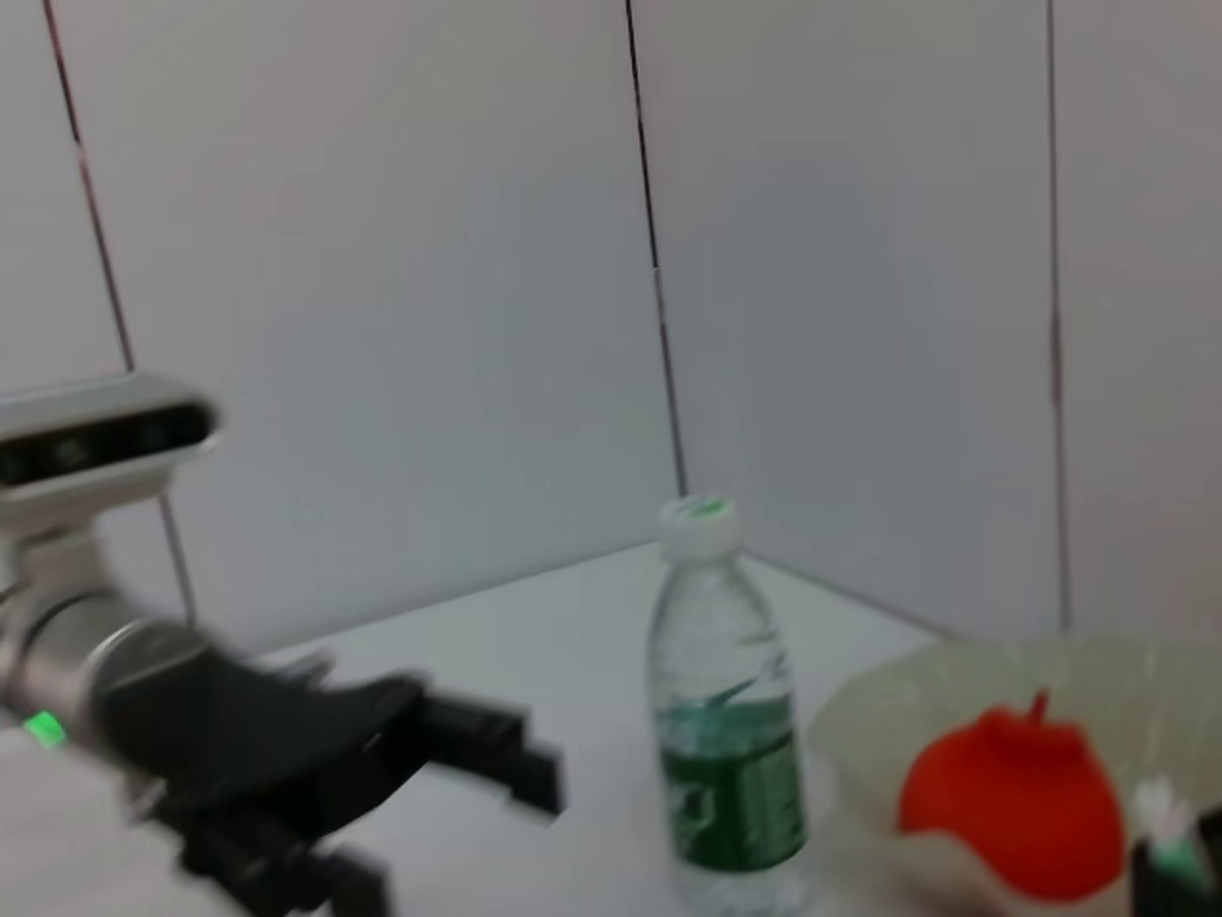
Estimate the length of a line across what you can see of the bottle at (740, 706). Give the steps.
Real span ≈ 5.6 cm
Opposite edges: (654, 714), (793, 702)
Span in the image = √((793 - 654)² + (714 - 702)²) = 140 px
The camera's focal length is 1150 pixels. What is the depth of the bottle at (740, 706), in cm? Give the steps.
Distance from the camera = focal length × real span / span in the image = 1150 × 5.6 / 140 = 46.0 cm
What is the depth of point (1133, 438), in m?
0.575
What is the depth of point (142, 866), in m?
0.586
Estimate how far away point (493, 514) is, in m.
0.917
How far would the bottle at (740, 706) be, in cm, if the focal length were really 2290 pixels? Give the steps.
Distance from the camera = focal length × real span / span in the image = 2290 × 5.6 / 140 = 91.6 cm
